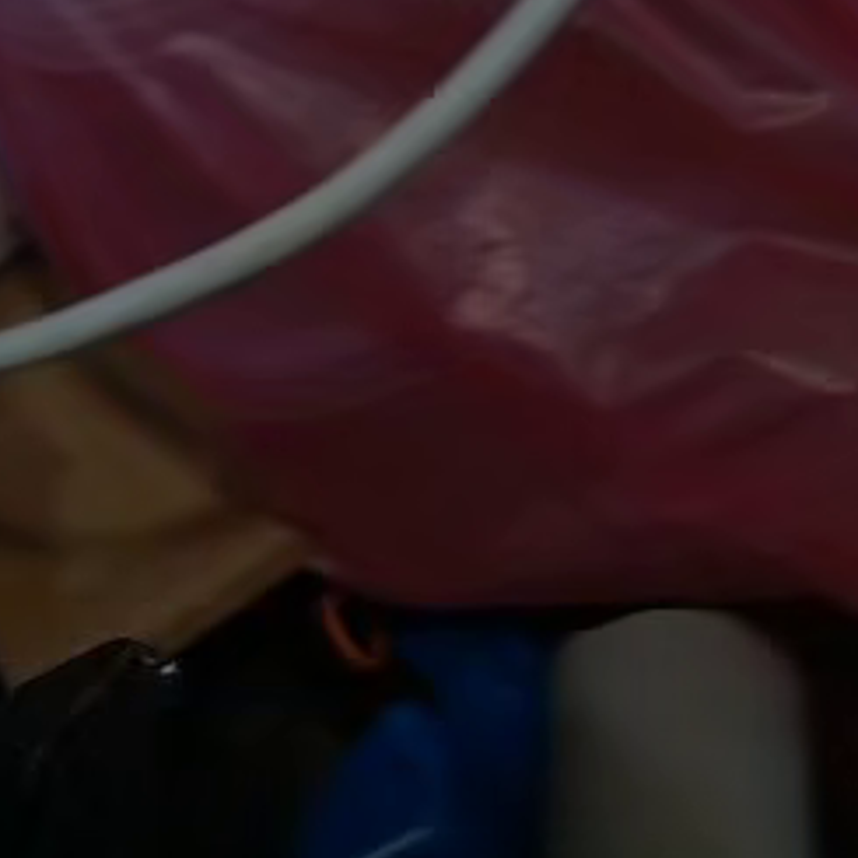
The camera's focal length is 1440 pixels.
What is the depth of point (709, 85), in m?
0.134
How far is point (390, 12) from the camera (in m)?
0.134
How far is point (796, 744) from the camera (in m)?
0.169
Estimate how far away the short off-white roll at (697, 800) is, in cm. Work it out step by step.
True size ≈ 2.9 cm
Endpoints: (553, 791), (812, 808)
Apparent size = √((812 − 553)² + (808 − 791)²) = 260 px
Depth = focal length × true size ÷ apparent size = 1440 × 2.9 ÷ 260 = 16.1 cm
